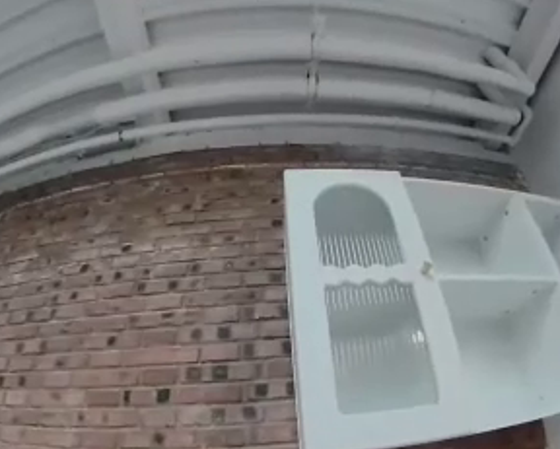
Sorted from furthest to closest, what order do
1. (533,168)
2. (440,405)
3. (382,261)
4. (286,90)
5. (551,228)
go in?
1. (533,168)
2. (286,90)
3. (551,228)
4. (382,261)
5. (440,405)

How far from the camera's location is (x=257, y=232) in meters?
1.08

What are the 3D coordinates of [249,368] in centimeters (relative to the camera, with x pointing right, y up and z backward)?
(-9.2, -38.7, -74.2)

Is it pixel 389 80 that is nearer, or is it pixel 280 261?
pixel 280 261

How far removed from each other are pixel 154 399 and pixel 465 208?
108.7cm

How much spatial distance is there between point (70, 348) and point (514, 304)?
137.3 centimetres

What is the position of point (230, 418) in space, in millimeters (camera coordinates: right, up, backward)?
(-145, -491, -648)

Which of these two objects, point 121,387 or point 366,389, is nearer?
point 366,389

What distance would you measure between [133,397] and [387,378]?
27.73 inches

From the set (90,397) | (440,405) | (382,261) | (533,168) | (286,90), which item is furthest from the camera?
(533,168)

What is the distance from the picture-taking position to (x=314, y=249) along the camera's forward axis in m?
0.60

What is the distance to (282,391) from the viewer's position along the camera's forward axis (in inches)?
27.27

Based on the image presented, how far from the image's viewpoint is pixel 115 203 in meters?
1.25

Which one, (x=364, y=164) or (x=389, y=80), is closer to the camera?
(x=364, y=164)

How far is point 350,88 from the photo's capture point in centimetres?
122.1

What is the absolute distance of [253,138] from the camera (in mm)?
1464

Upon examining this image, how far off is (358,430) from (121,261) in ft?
3.22

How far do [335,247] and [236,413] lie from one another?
500 mm

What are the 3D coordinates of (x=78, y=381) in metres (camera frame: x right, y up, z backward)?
(-0.636, -0.424, -0.731)

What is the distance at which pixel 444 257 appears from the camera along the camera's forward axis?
903 mm

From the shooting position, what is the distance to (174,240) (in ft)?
3.53

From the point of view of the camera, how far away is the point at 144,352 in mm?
787

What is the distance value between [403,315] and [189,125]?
118.7 cm
